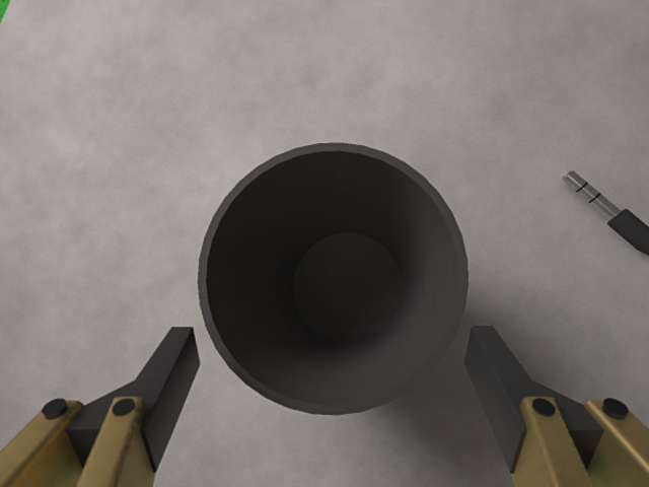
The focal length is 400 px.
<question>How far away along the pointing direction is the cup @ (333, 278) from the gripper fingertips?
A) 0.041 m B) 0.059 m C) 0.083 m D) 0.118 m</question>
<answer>C) 0.083 m</answer>
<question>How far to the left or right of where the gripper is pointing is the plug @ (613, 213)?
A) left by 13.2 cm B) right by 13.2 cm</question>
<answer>B) right by 13.2 cm</answer>
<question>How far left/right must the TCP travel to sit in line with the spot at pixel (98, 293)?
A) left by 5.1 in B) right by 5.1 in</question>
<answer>A) left by 5.1 in</answer>
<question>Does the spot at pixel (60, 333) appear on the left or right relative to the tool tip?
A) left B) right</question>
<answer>A) left</answer>
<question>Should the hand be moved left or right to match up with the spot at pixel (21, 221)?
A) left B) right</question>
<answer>A) left</answer>
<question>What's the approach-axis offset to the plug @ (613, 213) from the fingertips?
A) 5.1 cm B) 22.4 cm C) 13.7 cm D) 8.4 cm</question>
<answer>D) 8.4 cm</answer>
